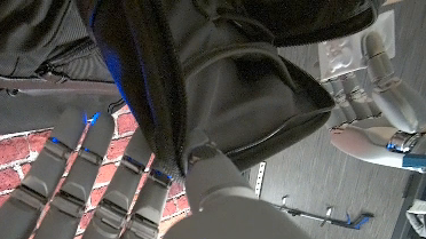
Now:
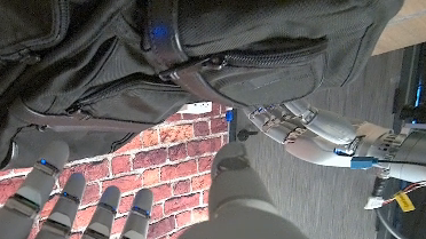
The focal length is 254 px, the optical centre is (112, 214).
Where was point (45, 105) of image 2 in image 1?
[7, 67]
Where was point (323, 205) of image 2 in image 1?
[349, 167]
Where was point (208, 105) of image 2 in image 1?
hidden
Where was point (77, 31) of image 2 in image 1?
out of view
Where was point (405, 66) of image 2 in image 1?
out of view
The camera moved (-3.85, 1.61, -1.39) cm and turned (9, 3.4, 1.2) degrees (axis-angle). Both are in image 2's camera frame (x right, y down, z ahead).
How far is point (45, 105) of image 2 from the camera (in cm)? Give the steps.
Match in image 1: (7, 67)
Lens distortion: small, but non-square pixels can throw off triangulation
Estimated depth ≈ 23.0 cm
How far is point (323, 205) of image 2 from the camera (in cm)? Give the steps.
Match in image 1: (349, 167)
Lens distortion: small
With the camera's turn undone = (349, 167) rotated by (-9, -3.4, -1.2) degrees = (318, 204)
Parallax in x = 318 − 323 = -5 px, too small to triangulate
Estimated depth ≈ 178.1 cm
